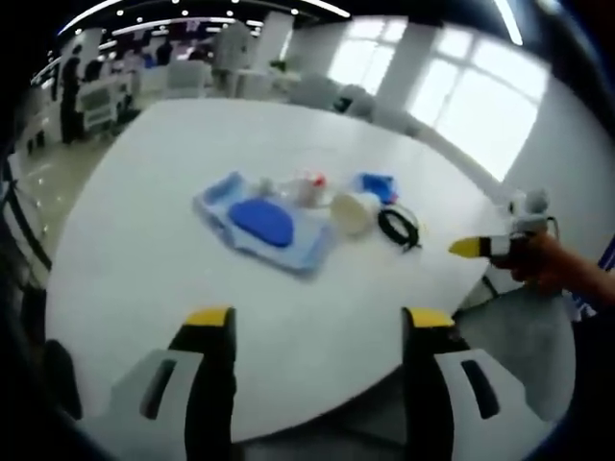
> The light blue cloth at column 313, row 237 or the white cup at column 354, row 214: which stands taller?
The white cup is taller.
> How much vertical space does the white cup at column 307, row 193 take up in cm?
It's 4.5 centimetres tall.
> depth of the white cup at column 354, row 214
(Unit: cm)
It's about 33.6 centimetres away.
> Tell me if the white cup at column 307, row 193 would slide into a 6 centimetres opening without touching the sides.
yes
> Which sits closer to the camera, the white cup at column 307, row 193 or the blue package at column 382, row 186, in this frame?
The closer one is the white cup.
